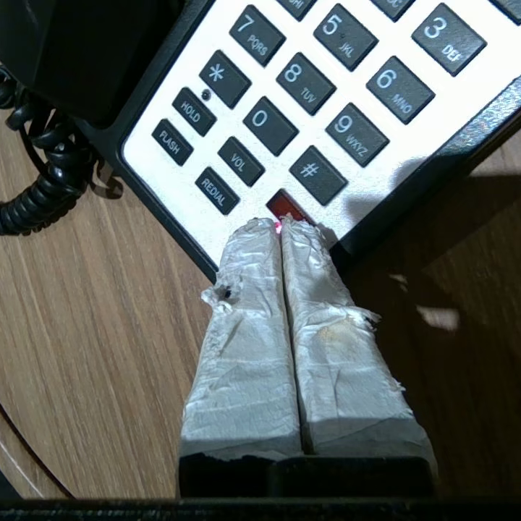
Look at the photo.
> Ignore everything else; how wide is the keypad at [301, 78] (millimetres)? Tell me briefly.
Roughly 10 millimeters.
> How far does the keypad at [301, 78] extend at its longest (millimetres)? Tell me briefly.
15 millimeters, roughly.
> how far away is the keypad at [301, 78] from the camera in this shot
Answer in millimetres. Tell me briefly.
132 millimeters, roughly.
